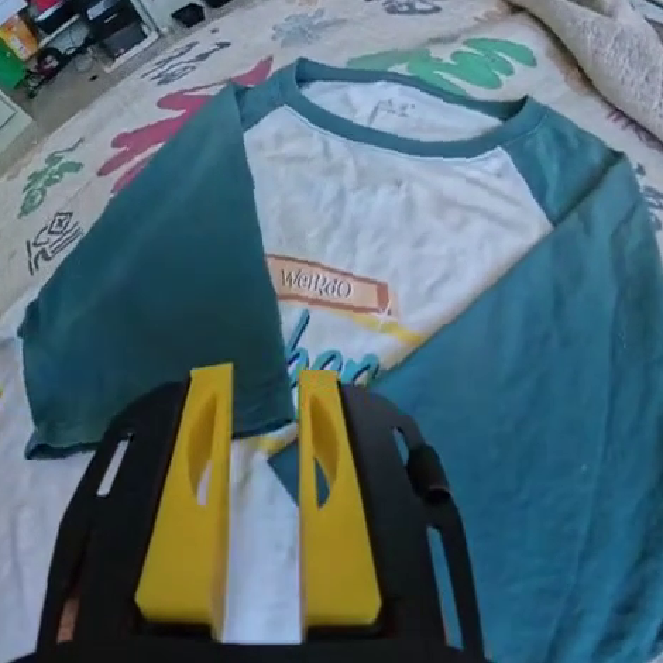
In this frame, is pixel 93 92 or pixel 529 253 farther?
pixel 93 92

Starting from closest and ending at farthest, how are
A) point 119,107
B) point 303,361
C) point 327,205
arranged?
point 303,361 → point 327,205 → point 119,107

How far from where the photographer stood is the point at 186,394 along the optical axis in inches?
3.80

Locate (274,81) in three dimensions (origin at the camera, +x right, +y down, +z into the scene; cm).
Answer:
(-3.8, -19.6, 27.9)

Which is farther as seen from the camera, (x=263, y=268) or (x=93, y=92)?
(x=93, y=92)

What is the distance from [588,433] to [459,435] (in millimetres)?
60

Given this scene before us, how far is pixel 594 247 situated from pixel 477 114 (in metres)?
0.12

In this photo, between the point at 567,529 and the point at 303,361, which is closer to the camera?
the point at 567,529

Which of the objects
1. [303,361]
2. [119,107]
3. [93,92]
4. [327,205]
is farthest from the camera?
[93,92]

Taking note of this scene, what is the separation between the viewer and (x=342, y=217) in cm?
22.6

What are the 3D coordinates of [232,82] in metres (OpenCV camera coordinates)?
(-0.078, -0.220, 0.307)

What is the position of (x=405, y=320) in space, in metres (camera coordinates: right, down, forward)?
(0.036, -0.006, 0.195)

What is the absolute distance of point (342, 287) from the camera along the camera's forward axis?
208 millimetres

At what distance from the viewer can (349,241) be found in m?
0.22

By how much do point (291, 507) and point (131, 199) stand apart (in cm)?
23.2

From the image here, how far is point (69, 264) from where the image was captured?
24.0 centimetres

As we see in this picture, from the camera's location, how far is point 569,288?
18.3 centimetres

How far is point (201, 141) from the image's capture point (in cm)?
26.4

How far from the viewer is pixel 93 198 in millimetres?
288

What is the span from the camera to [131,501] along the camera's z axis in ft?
0.22

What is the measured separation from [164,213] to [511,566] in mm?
271

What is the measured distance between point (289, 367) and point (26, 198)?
0.36 m

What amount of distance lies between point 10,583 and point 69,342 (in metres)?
0.17
